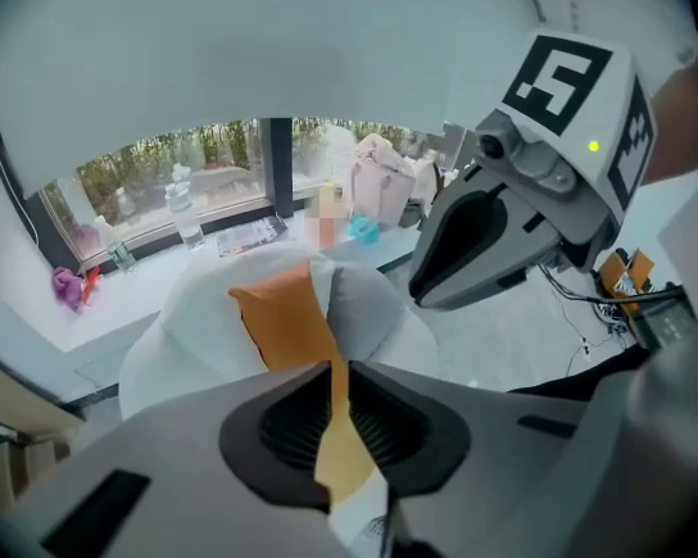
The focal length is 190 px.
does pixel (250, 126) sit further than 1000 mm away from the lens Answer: no
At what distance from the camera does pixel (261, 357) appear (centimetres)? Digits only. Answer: 42.0
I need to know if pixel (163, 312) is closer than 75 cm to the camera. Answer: yes
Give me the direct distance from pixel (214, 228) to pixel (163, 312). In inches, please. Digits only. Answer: 16.4
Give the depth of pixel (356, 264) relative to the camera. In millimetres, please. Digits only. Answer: 598
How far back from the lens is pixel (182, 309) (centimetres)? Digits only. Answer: 34.6
